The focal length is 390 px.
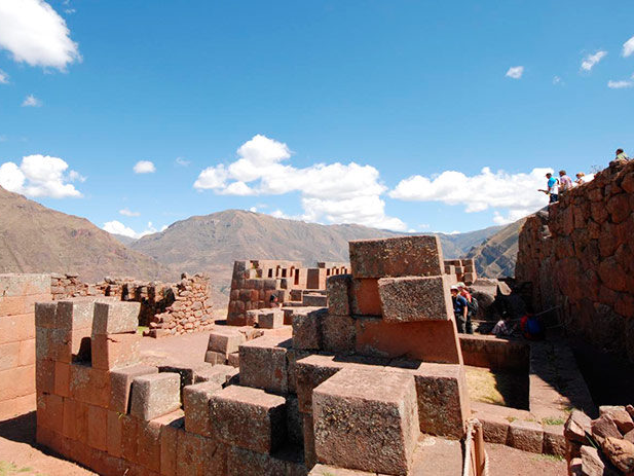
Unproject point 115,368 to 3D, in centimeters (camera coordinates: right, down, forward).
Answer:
(-292, 189, 548)

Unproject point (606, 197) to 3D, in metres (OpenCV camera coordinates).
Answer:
(5.74, -0.79, 8.18)

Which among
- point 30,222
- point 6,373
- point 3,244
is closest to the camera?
point 6,373

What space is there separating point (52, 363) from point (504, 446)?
6.57 metres

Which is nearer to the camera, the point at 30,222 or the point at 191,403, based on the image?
the point at 191,403

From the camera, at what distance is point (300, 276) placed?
58.0ft

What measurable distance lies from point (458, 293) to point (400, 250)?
586 centimetres

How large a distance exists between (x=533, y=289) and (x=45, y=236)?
87207mm

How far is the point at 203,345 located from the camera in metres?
12.5

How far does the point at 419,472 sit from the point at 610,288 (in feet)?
22.8

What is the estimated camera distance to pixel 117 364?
18.2ft

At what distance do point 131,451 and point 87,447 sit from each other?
1015 mm

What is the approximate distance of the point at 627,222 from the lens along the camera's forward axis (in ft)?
24.4

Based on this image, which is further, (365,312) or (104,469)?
(104,469)

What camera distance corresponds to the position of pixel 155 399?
5.16 meters

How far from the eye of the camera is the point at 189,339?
1369cm

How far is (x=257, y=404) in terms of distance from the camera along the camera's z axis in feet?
13.7

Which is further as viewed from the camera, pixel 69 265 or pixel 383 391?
pixel 69 265

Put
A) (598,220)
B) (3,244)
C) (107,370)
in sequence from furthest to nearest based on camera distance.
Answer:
(3,244) → (598,220) → (107,370)

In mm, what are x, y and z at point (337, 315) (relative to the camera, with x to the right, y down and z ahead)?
(227, 897, 4563)

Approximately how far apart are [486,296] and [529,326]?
3434 mm

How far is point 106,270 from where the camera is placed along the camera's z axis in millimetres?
74790

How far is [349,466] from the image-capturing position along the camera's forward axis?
116 inches
